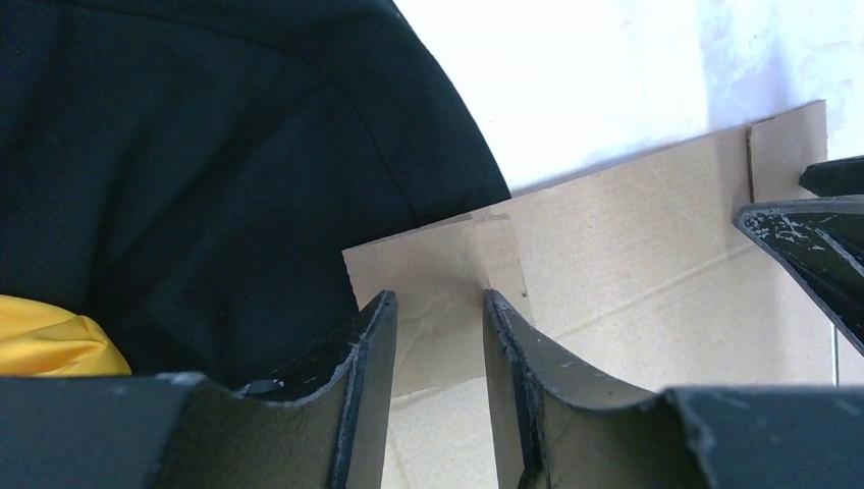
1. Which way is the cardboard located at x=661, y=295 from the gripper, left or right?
right
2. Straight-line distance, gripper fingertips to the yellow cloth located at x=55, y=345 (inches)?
4.0
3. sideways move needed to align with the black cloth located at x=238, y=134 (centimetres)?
left 5.6
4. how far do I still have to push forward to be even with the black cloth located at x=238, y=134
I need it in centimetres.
2.1
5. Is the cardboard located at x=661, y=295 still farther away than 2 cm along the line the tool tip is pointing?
Yep.
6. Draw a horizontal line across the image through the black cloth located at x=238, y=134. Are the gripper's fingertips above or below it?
Below.
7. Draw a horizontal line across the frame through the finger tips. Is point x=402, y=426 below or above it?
Below.
